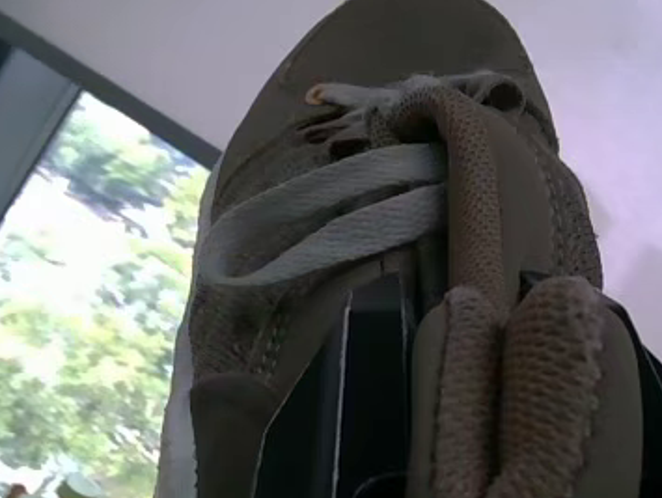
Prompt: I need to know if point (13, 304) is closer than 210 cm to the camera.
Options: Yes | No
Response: Yes

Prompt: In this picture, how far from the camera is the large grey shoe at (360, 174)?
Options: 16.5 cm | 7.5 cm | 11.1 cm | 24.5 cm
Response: 11.1 cm

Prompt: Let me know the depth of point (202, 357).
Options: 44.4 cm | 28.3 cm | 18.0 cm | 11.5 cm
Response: 11.5 cm

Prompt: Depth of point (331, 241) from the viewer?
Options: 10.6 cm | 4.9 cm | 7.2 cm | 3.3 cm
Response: 10.6 cm

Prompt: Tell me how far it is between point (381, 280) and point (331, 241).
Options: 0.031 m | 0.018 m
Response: 0.018 m

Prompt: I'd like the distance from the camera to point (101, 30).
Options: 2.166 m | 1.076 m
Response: 1.076 m

